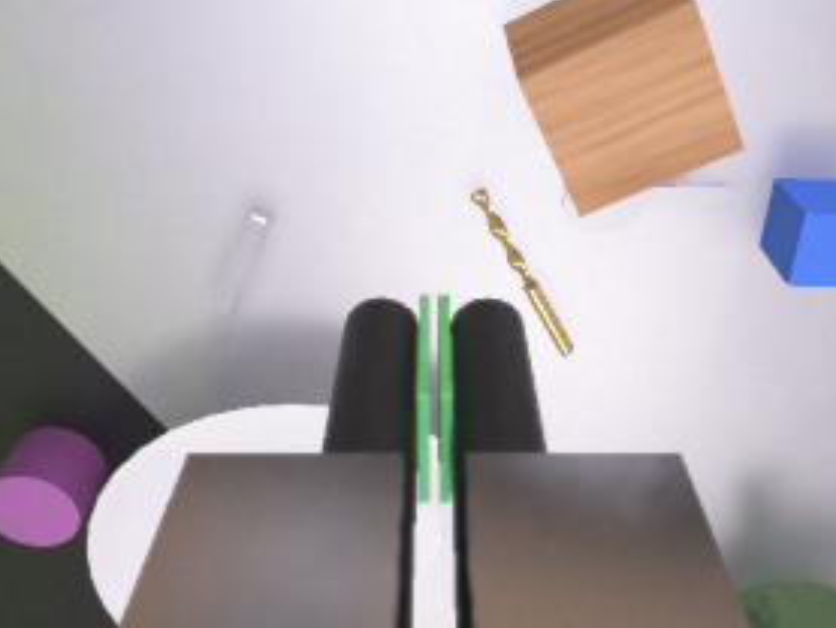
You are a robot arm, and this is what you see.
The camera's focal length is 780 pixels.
Q: My fingers vs the block at 623,86: how far apart, left to right?
A: 4.1 cm to the right
Q: My fingers vs the cylinder at 43,487: how far apart, left to right?
A: 13.4 cm to the left
Q: My fingers vs the drill bit at 526,279: how far apart, left to right?
A: 2.9 cm to the right
Q: My fingers vs the point at 759,427: how far apart, left to right?
A: 11.7 cm to the right
Q: My fingers vs the cube at 822,233: how far apart, left to right?
A: 10.9 cm to the right
Q: My fingers vs the point at 734,563: how far apart, left to right?
A: 12.1 cm to the right
